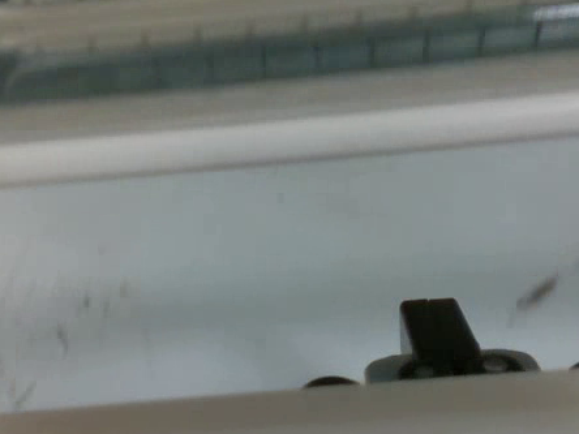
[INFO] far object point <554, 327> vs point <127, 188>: Point <127, 188>
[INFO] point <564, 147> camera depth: 307mm
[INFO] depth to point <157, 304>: 297mm
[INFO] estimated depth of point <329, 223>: 304mm
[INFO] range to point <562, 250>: 289mm
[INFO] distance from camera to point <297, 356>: 282mm
